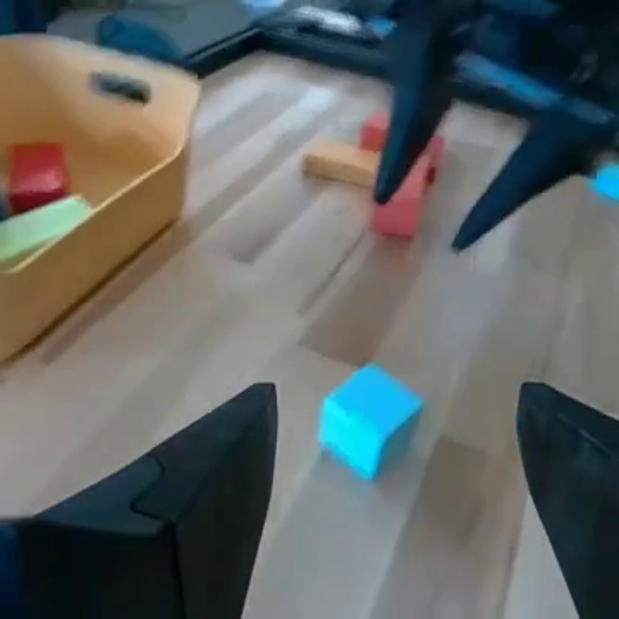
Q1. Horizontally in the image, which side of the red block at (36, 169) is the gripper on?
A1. Right.

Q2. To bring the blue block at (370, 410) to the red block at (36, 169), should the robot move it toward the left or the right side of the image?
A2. Left.

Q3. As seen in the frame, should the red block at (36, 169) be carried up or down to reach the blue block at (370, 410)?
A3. Down.

